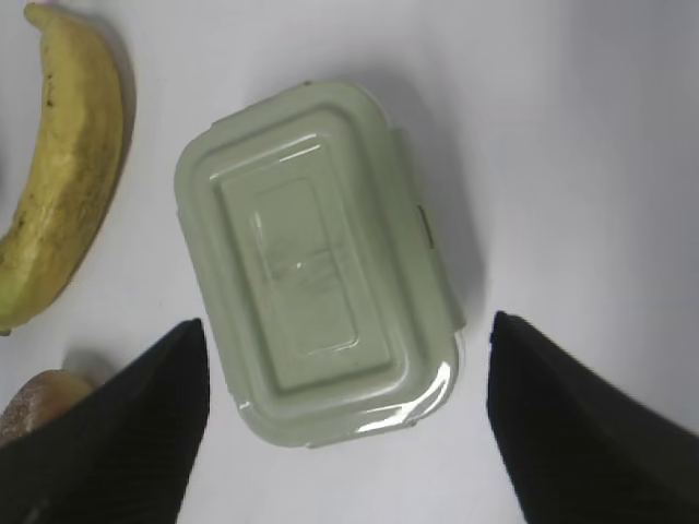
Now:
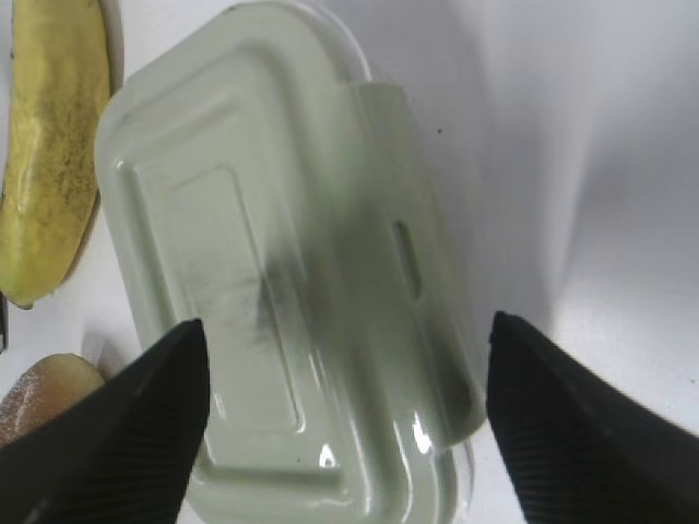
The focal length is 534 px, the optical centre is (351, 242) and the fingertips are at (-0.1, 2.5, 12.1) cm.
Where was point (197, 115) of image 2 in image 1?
[288, 145]
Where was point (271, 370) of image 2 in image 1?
[335, 307]
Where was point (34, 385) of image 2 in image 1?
[38, 396]
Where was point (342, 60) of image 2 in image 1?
[382, 114]
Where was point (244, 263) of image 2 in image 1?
[316, 240]
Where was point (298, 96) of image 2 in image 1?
[362, 135]
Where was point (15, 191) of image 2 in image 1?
[38, 218]
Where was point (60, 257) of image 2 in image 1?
[58, 279]
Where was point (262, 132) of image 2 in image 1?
[338, 156]
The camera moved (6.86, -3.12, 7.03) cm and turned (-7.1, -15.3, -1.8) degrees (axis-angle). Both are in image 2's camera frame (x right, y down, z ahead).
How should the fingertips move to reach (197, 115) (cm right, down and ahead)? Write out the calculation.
Match in image 1: (288, 145)
Lens distortion: small
With the camera's turn undone = (288, 145) rotated by (7.1, 15.3, 1.8) degrees = (436, 74)
Disparity in x = 436 − 197 = 239 px
Pixels from centre = 436 − 351 = 85 px
Depth = (focal length × move right − pixels from centre × move ahead) ÷ disparity = (534 × 6.86 − 85 × 7.03) ÷ 239 = (3663.24 − 597.55) ÷ 239 = 3065.69 ÷ 239 = 12.8 cm
Right of the camera = (x − centre x) × depth ÷ focal length = (197 − 351) × 12.8 ÷ 534 = -3.7 cm
Down from the camera = (y − centre y) × depth ÷ focal length = (115 − 242) × 12.8 ÷ 534 = -3.0 cm
From the fingertips = (right, down, depth) − fingertips = (-3.7, -3.0, 12.8) − (-0.1, 2.5, 12.1) = (-3.6, -5.5, 0.7) cm
Would the fingertips close on that exact spot? no
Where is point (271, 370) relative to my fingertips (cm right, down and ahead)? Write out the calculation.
Match in image 1: (335, 307)
Lens distortion: small
With the camera's turn undone = (335, 307) rotated by (7.1, 15.3, 1.8) degrees = (479, 243)
Disparity in x = 479 − 271 = 208 px
Pixels from centre = 479 − 351 = 128 px
Depth = (focal length × move right − pixels from centre × move ahead) ÷ disparity = (534 × 6.86 − 128 × 7.03) ÷ 208 = (3663.24 − 899.84) ÷ 208 = 2763.4 ÷ 208 = 13.3 cm
Right of the camera = (x − centre x) × depth ÷ focal length = (271 − 351) × 13.3 ÷ 534 = -2.0 cm
Down from the camera = (y − centre y) × depth ÷ focal length = (370 − 242) × 13.3 ÷ 534 = 3.2 cm
From the fingertips = (right, down, depth) − fingertips = (-2.0, 3.2, 13.3) − (-0.1, 2.5, 12.1) = (-1.9, 0.7, 1.2) cm
Would the fingertips close on that exact spot? maybe
